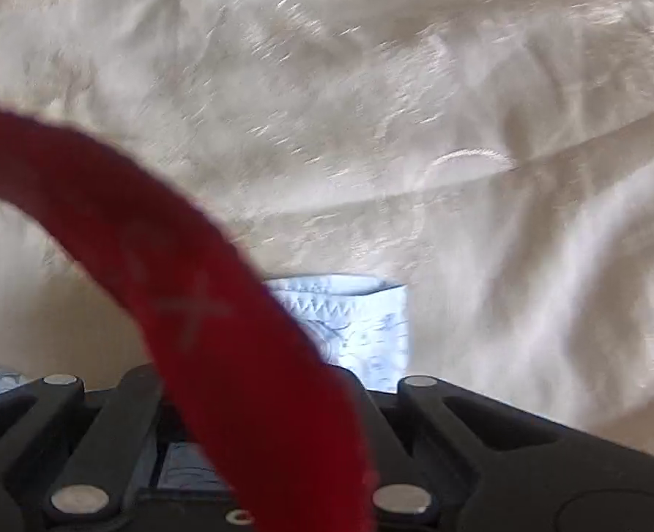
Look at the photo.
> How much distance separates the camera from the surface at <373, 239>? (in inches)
9.3 in.
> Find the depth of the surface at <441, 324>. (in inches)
9.1 in.
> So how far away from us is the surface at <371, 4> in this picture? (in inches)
12.3 in.
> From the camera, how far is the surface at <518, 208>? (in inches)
9.8 in.
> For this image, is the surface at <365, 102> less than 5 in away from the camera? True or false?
False.
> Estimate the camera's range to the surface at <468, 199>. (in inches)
9.9 in.
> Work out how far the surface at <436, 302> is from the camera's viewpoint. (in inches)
9.2 in.
